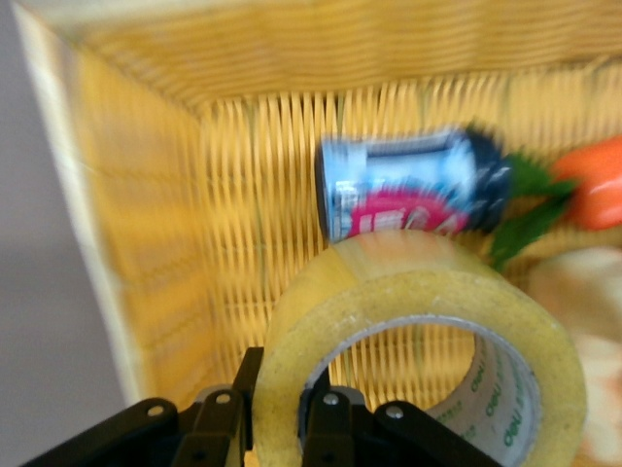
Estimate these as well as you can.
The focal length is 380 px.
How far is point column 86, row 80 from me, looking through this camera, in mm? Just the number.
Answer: 141
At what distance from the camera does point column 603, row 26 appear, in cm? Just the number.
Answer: 16.3
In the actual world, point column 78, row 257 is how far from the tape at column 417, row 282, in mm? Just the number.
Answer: 195
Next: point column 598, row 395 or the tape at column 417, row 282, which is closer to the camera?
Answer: tape at column 417, row 282
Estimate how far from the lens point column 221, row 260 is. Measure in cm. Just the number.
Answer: 21.2
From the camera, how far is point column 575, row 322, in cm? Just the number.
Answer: 15.8
